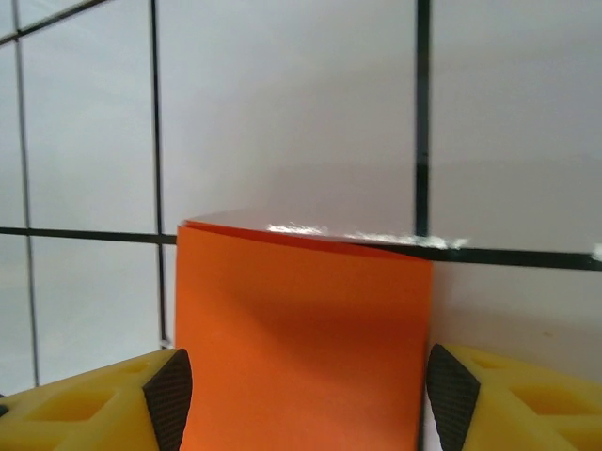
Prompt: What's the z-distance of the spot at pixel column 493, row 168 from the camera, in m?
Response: 0.089 m

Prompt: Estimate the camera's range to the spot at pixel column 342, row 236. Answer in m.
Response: 0.109 m

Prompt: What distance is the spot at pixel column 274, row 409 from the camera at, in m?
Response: 0.120 m

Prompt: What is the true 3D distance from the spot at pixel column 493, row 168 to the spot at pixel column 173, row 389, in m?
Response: 0.091 m

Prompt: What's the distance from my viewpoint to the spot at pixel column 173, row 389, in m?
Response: 0.084 m

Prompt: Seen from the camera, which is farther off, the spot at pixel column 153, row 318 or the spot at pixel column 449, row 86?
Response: the spot at pixel column 153, row 318

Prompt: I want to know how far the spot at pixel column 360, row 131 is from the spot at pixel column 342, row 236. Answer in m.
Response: 0.030 m

